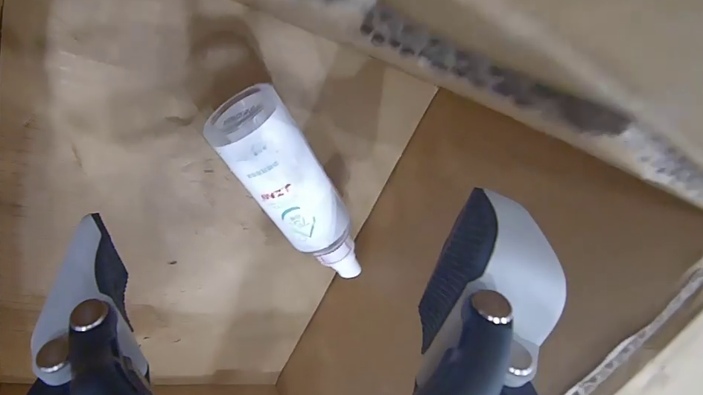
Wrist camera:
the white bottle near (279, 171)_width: 0.04 metres.
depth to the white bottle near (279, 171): 0.17 metres.
